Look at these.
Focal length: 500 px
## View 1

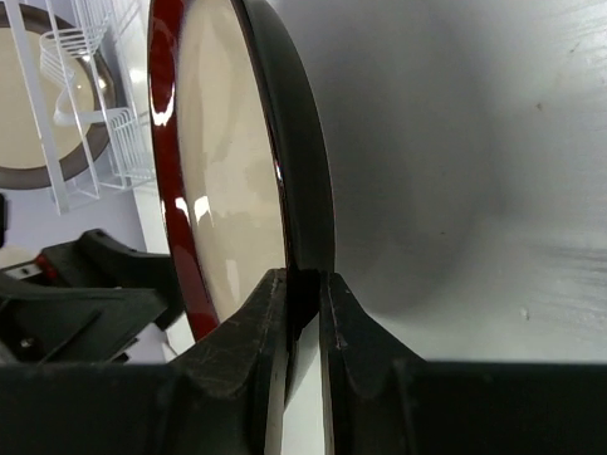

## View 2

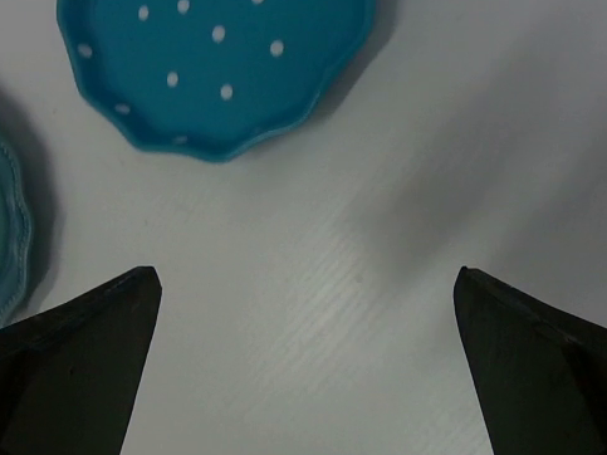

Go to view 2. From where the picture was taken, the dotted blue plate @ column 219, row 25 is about 27.2 centimeters away.
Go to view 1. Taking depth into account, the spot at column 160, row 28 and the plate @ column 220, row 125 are 6.2 centimeters apart.
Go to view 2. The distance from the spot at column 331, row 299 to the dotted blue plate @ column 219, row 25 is 16.3 centimeters.
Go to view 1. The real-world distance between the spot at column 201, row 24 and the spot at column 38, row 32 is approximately 47.1 centimeters.
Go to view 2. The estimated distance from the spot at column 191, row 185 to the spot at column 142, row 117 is 5.1 centimeters.
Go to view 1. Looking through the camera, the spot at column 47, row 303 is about 27.5 centimeters away.
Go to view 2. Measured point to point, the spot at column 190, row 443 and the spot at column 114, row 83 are 22.3 centimeters apart.
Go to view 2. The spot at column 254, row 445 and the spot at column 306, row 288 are 9.9 centimeters apart.
